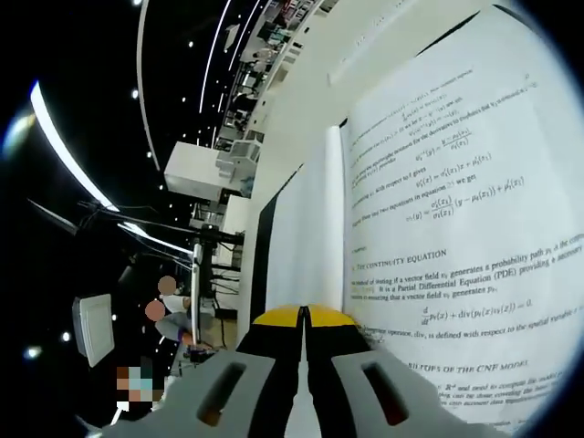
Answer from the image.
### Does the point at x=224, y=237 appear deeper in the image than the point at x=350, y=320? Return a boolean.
True

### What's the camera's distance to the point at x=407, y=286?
Approximately 0.07 m.

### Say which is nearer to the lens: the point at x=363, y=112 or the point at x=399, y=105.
The point at x=399, y=105.

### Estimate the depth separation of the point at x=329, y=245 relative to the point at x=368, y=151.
Approximately 0.02 m.

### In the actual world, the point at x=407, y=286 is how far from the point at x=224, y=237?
Approximately 0.63 m.

